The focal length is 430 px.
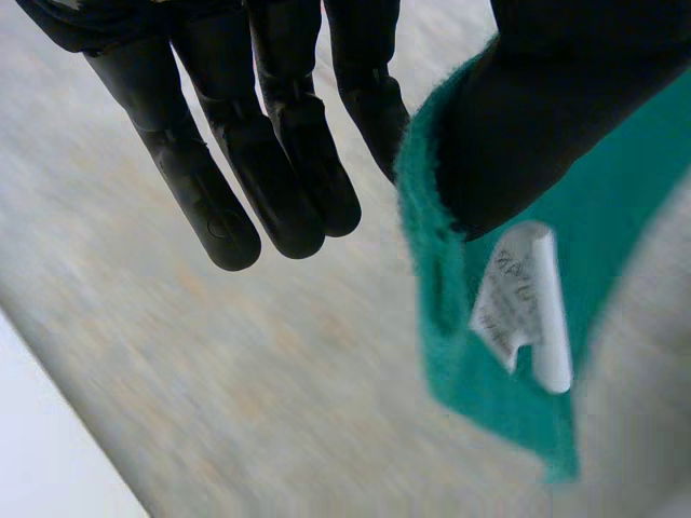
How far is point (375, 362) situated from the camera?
524mm

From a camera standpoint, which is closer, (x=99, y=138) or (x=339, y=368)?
(x=339, y=368)

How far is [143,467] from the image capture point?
52.7 cm

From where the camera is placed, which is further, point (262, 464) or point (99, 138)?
point (99, 138)

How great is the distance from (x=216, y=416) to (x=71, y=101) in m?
0.53

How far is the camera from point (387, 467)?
0.50m

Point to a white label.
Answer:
(524, 303)

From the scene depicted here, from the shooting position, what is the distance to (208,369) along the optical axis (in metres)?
0.54

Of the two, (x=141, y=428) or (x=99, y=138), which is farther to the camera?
(x=99, y=138)

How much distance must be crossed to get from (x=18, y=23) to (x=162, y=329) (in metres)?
0.58

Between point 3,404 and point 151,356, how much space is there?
0.21m

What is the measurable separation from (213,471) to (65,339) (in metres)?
0.27

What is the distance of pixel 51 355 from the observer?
1.869ft

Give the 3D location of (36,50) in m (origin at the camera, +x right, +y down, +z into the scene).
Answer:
(-0.501, -0.344, 0.679)

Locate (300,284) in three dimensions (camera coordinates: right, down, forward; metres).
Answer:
(-0.060, 0.028, 0.553)

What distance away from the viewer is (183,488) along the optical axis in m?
0.52

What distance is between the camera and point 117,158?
2.036 ft

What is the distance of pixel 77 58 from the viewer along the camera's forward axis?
0.67 metres
